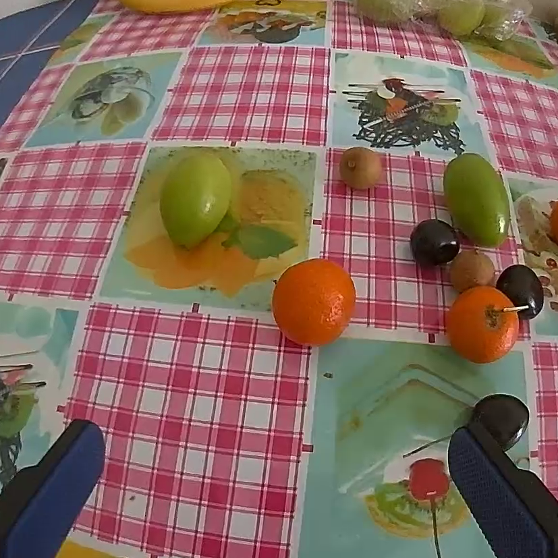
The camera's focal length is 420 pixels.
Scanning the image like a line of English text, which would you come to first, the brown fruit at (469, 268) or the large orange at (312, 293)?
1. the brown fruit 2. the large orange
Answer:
2.
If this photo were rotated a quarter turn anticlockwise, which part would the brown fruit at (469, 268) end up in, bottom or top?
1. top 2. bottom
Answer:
1.
